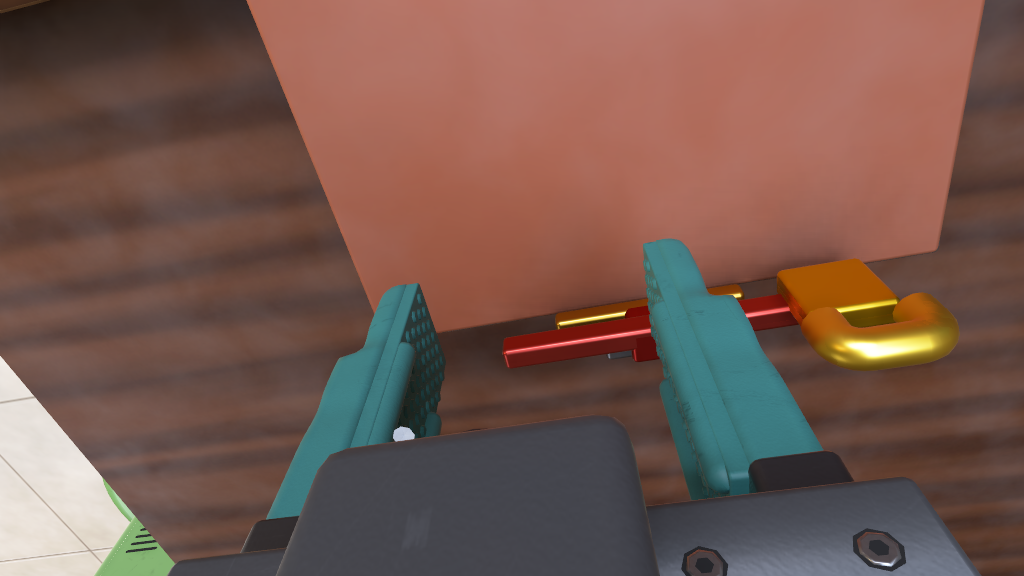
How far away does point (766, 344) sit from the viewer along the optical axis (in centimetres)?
31.1

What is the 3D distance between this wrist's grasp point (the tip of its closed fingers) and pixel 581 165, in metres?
0.060

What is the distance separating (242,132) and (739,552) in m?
0.262

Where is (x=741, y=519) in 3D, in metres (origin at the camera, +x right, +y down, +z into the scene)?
(0.026, 0.027, 0.066)

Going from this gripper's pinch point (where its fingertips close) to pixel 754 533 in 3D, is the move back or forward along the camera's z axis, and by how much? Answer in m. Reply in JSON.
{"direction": "back", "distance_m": 0.094}

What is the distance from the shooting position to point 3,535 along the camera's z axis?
1773 millimetres

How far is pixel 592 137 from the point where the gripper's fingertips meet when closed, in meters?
0.065

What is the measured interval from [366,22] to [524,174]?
0.067m

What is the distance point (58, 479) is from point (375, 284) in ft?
6.402

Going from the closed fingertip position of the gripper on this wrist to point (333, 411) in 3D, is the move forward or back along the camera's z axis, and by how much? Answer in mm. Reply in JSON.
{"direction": "back", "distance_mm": 44}

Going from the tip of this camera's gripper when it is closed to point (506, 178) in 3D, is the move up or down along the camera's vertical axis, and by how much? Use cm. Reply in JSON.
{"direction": "up", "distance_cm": 4.2}

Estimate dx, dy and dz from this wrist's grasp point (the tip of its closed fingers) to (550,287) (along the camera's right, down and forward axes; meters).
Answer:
(0.008, -0.005, 0.060)

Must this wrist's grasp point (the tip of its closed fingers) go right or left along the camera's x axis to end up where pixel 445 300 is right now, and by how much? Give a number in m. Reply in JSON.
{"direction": "left", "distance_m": 0.033}

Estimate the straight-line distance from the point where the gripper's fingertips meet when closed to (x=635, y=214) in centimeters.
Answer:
6.5

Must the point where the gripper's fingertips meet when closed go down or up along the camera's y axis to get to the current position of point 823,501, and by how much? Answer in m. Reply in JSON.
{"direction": "down", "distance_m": 0.020}

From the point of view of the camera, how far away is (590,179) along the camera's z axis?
0.196 m

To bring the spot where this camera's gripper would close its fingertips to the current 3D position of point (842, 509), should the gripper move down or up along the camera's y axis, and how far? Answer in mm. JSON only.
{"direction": "down", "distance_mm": 20}

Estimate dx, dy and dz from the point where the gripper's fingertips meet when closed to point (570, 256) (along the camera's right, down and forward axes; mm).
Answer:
(14, -16, 53)

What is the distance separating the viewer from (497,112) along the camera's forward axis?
184 millimetres

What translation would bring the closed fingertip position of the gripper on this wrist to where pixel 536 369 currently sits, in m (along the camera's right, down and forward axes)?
(0.007, 0.041, 0.166)
